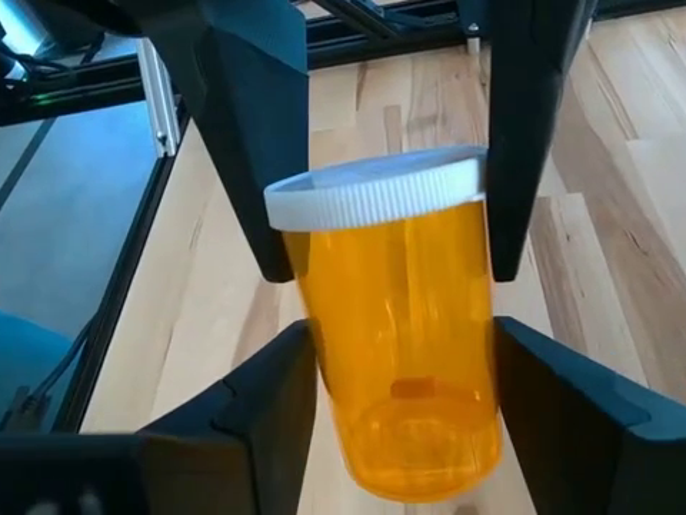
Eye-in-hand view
Question: Measured from the camera, is the point at (358, 273) farther than the point at (568, 312)?
Answer: no

Question: How do the point at (23, 289) and the point at (353, 211) compare, which is closer to the camera?
Answer: Of the point at (23, 289) and the point at (353, 211), the lower depth value goes to the point at (353, 211).

Question: Report the depth value at the point at (349, 275). Report lengths in inches.
Answer: Seen from the camera, the point at (349, 275) lies at a depth of 3.3 inches.

